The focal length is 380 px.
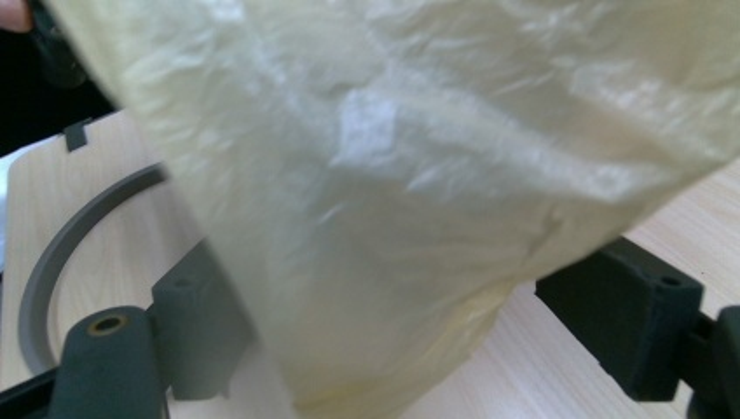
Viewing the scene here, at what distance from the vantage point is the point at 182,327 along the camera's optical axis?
64mm

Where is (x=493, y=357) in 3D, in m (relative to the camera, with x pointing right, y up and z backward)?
(0.076, -0.091, -0.231)

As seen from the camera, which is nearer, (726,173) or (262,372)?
(262,372)

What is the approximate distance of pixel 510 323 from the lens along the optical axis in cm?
24.2

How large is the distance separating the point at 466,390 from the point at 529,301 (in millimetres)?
72

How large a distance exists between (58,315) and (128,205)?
103 millimetres

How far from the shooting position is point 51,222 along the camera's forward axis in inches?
13.56

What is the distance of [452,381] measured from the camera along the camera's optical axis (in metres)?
0.226

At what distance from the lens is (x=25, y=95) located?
108.3 centimetres

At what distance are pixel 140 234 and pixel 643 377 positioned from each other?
0.352 meters

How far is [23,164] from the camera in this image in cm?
40.0

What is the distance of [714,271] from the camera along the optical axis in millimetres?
246

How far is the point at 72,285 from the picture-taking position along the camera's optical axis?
300 millimetres

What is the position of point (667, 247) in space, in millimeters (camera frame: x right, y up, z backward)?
(206, -26, -260)

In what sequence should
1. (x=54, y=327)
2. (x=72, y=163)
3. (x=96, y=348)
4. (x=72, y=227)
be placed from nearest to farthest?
(x=96, y=348) → (x=54, y=327) → (x=72, y=227) → (x=72, y=163)

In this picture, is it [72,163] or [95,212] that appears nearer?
[95,212]

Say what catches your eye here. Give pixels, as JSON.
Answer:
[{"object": "ring", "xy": [61, 254]}]
